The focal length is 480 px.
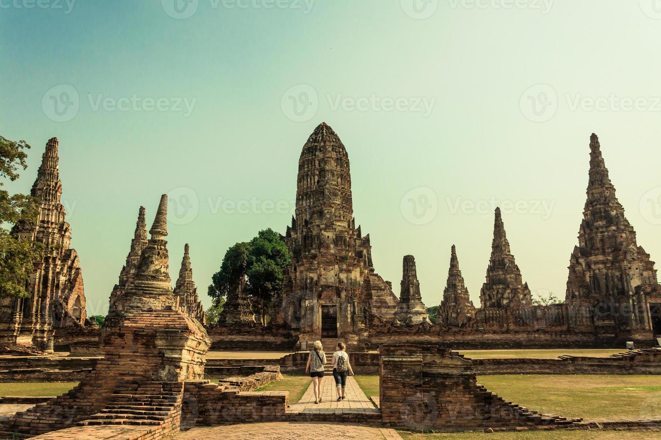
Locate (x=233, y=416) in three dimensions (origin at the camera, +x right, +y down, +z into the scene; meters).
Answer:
(-1.76, 3.56, 8.78)

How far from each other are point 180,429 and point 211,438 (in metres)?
1.11

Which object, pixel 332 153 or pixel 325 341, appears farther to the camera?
pixel 332 153

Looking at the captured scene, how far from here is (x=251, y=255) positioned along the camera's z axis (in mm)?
50219

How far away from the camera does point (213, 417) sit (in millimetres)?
8719

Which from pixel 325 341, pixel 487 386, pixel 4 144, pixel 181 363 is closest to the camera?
pixel 181 363

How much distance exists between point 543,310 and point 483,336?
1134cm

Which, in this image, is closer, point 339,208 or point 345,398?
point 345,398

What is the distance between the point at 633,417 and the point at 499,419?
8.24ft

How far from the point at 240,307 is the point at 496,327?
66.6ft

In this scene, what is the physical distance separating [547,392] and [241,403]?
899 cm

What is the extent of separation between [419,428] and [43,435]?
5851mm

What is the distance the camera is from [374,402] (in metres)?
10.4

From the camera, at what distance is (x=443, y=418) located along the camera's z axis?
887cm

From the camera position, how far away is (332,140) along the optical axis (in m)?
47.3

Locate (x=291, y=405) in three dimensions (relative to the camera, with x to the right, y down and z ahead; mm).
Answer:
(-812, 3872, 10125)

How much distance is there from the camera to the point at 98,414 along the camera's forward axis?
769cm

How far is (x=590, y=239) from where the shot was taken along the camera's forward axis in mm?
39281

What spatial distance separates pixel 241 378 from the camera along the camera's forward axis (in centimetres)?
1240

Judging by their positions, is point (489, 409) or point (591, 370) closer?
point (489, 409)

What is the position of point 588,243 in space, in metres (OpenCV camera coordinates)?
(21.10, 1.90, 39.69)

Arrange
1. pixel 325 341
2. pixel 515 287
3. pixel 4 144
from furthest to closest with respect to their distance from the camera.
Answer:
pixel 515 287 → pixel 325 341 → pixel 4 144

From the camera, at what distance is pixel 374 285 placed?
50188 millimetres
